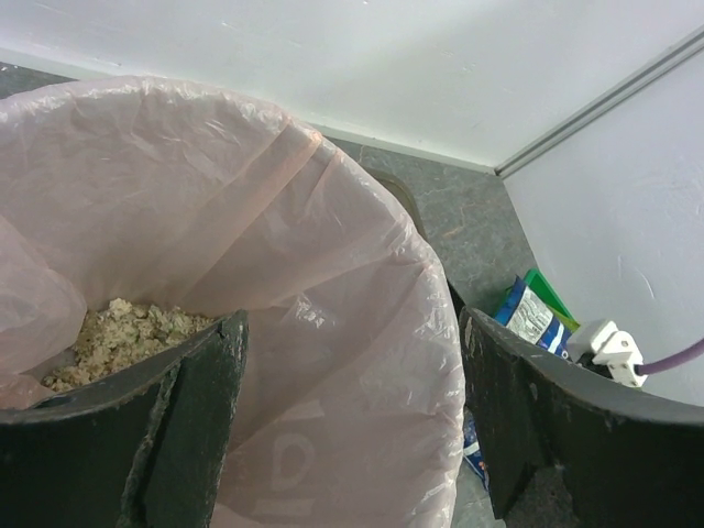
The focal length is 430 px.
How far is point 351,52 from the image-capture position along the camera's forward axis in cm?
58.3

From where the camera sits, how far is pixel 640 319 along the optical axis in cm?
81.4

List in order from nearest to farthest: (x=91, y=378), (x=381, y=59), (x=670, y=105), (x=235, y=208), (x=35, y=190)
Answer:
(x=35, y=190) → (x=235, y=208) → (x=91, y=378) → (x=381, y=59) → (x=670, y=105)

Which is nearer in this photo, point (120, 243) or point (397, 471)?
point (397, 471)

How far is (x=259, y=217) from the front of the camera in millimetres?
285

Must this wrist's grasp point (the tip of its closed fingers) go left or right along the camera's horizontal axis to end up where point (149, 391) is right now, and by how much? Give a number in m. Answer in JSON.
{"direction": "left", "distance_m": 0.038}

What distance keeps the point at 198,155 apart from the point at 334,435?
0.183 meters

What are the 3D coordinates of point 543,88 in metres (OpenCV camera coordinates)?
(0.336, -0.321, 0.778)

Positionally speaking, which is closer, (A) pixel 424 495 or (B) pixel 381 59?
(A) pixel 424 495

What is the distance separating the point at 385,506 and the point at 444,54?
61.6 centimetres

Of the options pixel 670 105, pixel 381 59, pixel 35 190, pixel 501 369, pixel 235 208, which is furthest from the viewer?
pixel 670 105

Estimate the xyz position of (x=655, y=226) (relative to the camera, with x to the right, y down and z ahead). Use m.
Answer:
(0.552, -0.073, 0.796)

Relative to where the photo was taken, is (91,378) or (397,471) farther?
(91,378)

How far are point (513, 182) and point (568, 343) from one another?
2.464 ft

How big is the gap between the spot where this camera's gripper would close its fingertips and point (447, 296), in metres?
0.120

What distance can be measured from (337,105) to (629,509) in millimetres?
679

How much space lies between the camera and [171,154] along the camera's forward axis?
0.230 meters

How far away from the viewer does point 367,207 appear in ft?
0.846

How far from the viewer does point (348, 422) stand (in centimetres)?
26.0

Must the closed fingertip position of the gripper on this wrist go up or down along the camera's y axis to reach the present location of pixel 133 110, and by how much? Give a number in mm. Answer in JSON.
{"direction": "up", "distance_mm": 90}

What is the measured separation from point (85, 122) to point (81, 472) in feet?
0.554

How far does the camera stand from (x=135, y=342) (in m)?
0.375

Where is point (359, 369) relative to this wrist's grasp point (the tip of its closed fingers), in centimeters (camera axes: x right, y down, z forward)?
(0.3, 4.5, 11.8)

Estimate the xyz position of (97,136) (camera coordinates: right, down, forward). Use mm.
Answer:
(-118, -58, 193)

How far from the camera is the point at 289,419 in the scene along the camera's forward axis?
0.293 metres

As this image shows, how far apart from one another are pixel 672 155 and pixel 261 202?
82.2 cm

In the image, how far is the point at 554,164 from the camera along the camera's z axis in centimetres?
93.9
